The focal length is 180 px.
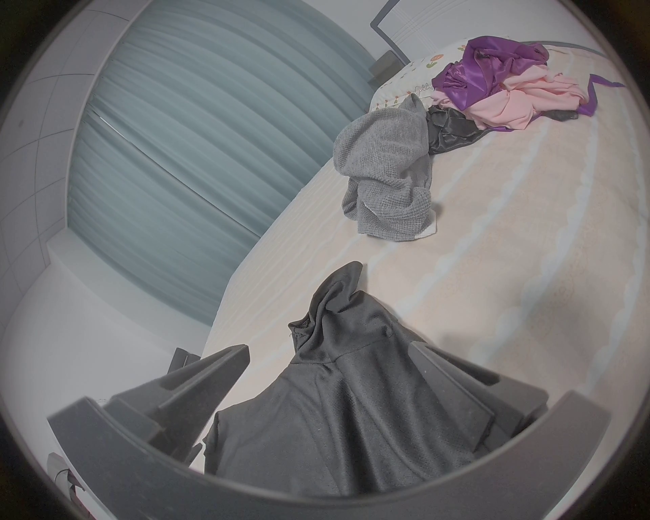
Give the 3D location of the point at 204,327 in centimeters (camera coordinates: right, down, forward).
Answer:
(-166.5, 93.5, 204.6)

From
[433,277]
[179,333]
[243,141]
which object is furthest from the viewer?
[179,333]

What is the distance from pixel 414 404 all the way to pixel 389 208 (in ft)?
0.600

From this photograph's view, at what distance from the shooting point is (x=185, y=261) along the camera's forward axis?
1514 millimetres

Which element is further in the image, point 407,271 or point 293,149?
point 293,149

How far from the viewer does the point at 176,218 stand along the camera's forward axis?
1.262 meters

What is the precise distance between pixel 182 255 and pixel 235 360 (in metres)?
1.976

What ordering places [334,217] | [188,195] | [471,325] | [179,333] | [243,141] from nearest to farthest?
[471,325]
[334,217]
[243,141]
[188,195]
[179,333]

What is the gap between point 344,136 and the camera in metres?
0.238

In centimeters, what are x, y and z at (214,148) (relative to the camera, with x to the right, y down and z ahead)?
(-81.9, -83.7, 103.7)

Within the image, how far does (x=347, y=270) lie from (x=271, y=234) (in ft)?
2.592

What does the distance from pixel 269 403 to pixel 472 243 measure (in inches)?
12.54

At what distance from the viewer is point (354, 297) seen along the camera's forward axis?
0.630 ft

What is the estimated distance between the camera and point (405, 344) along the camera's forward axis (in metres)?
0.128

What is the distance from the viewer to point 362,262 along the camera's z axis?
23.8 cm

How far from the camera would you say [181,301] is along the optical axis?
1.812 metres

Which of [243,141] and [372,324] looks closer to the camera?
[372,324]

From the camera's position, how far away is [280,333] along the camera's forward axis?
29.6cm

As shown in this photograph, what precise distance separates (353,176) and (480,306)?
22.2 centimetres

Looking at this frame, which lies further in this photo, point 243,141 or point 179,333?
point 179,333

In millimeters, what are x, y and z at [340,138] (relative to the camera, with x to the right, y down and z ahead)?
(26, -194, 244)

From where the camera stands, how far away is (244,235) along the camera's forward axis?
1.471 meters

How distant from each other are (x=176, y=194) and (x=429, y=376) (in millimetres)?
1799
